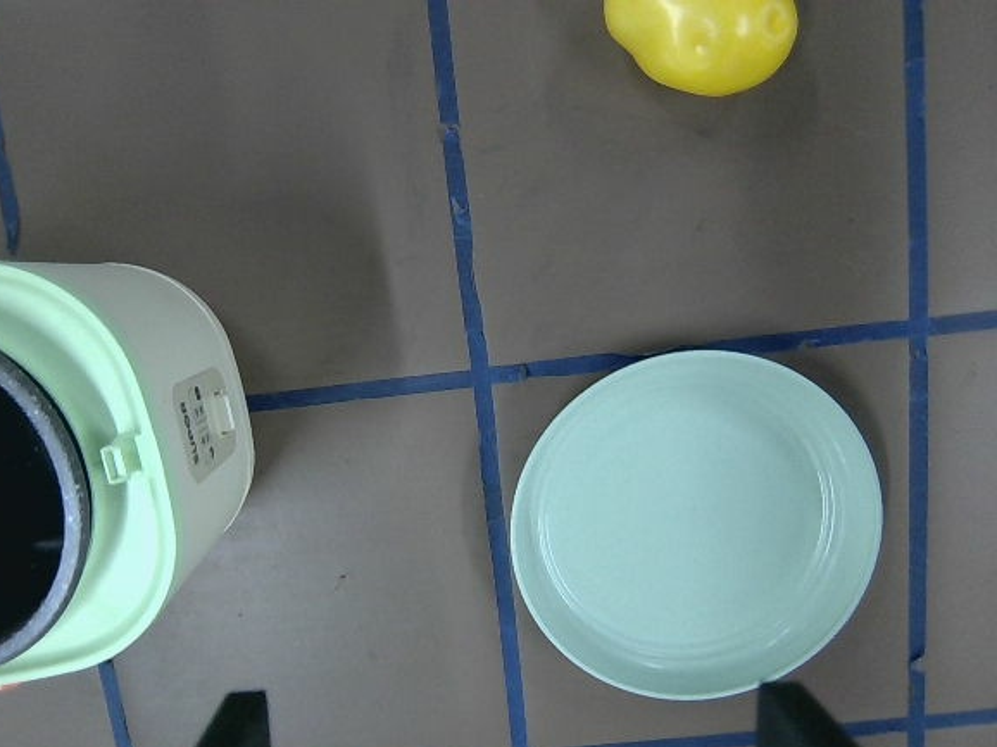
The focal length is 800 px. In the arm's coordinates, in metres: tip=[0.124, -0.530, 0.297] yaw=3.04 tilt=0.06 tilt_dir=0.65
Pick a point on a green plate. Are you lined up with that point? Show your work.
Green plate: at (696, 525)
Going straight down, the gripper lands at: (496, 445)
Error right in the image ≈ 0.113 m
Error up in the image ≈ -0.047 m
Image right, in the arm's axes = (cos(yaw), sin(yaw)) = (cos(3.04), sin(3.04)) = (-0.995, 0.101)
Image up, in the arm's axes = (-sin(yaw), cos(yaw)) = (-0.101, -0.995)
Move = error right * image right + error up * image up = 0.113 * (-0.995, 0.101) + (-0.047) * (-0.101, -0.995) = (-0.108, 0.058) m
Target = tip + move = (0.124, -0.530) + (-0.108, 0.058) = (0.016, -0.472) m
Distance to move = sqrt((-0.108)^2 + 0.058^2) = 0.123 m
Lined up (within 0.02 m)? 0.123 >= 0.02, so no
